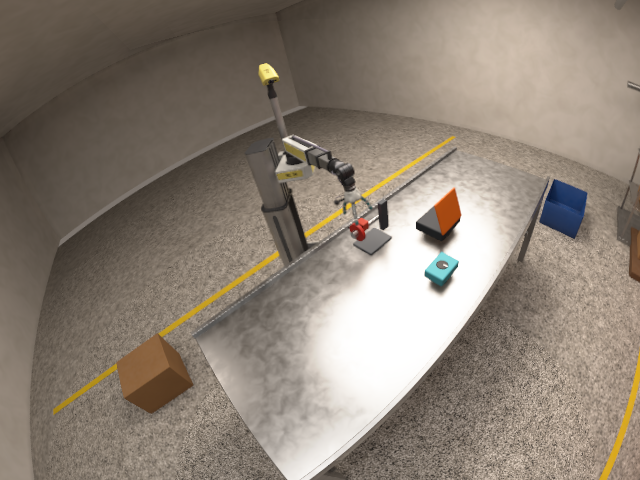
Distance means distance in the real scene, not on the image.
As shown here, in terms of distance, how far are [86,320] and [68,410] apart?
134.0cm

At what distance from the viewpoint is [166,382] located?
173.2cm

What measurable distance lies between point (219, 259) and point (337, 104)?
5.975 meters

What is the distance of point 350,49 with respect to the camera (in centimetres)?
567.4

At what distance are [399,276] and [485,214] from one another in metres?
0.749

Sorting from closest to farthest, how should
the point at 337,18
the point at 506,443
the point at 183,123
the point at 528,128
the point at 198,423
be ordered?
the point at 506,443 → the point at 198,423 → the point at 528,128 → the point at 337,18 → the point at 183,123

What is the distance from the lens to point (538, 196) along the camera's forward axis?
4.919 feet

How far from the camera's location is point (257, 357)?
114.5cm

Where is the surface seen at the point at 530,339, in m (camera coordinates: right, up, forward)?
(1.582, -0.748, 1.606)

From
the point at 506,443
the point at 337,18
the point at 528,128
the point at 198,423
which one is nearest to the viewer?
the point at 506,443

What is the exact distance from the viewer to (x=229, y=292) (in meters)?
2.683

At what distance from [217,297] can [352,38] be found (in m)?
6.254

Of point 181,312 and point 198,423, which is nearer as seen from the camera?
point 198,423

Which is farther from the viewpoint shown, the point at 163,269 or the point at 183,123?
the point at 183,123

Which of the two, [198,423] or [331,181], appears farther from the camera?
[331,181]

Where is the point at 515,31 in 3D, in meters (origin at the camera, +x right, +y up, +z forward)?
(3.113, 3.320, 2.815)

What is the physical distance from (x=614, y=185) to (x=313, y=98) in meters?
7.903

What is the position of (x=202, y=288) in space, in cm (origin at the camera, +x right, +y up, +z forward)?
(-125.9, -52.0, 280.4)

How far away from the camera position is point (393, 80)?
539.0cm

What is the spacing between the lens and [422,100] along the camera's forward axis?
5158 millimetres

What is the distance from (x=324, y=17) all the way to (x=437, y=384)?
767.1cm

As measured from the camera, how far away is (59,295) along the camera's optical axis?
3332 millimetres

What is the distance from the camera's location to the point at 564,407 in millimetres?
1131
